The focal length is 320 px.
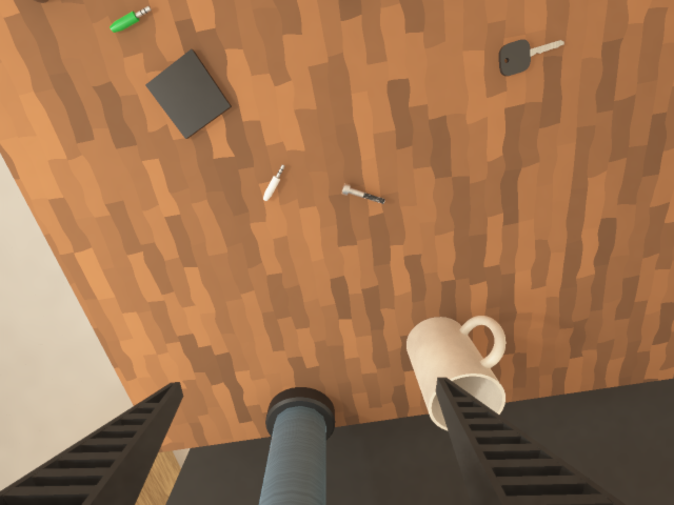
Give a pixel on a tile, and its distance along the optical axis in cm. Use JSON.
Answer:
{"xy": [189, 94], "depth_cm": 28.8}

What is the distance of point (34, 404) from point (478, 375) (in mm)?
1637

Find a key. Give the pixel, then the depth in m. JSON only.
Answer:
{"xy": [520, 56], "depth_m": 0.284}

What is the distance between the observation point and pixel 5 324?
3.579 feet

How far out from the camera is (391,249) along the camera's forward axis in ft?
1.153

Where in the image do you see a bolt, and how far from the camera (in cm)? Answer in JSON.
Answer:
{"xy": [360, 194], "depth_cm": 32.0}

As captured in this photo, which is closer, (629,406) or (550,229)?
(550,229)

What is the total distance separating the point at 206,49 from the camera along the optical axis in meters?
0.281

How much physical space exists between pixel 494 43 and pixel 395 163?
0.426 feet

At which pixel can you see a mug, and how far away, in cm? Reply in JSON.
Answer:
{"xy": [454, 360], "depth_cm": 31.4}

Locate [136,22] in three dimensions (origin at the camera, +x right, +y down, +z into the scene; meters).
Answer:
(-0.168, -0.192, 0.270)

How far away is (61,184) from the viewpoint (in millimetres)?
319

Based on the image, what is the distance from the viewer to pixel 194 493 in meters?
0.476

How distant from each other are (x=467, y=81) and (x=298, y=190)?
186 millimetres

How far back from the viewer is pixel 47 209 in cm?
32.8

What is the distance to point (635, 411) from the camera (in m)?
0.478

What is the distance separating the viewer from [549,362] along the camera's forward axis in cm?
41.2

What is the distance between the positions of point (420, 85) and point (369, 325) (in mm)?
259

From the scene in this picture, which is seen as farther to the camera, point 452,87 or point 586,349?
point 586,349

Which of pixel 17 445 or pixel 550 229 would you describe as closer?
pixel 550 229

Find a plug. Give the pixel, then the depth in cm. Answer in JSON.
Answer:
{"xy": [273, 184], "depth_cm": 31.6}

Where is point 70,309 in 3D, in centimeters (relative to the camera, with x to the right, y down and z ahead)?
(-88.9, 19.1, 107.6)
